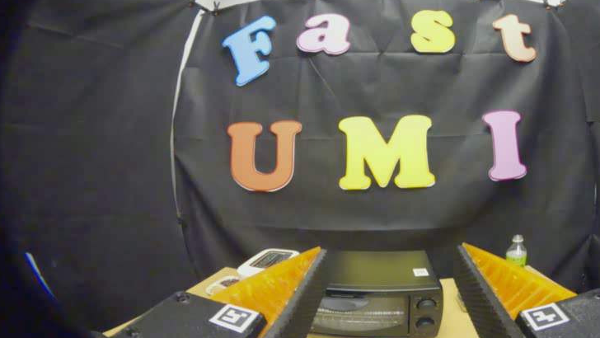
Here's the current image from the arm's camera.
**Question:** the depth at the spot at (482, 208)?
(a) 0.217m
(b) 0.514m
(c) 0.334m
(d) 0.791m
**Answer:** d

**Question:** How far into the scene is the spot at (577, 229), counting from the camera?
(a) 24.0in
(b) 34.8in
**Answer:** a

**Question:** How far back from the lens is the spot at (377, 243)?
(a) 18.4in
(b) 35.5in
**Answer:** b

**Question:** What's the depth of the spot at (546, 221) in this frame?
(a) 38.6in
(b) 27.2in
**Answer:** b

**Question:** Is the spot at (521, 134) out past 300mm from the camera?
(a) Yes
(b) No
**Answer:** a

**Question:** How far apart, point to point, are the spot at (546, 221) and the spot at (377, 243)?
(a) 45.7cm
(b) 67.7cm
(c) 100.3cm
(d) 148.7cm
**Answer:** b

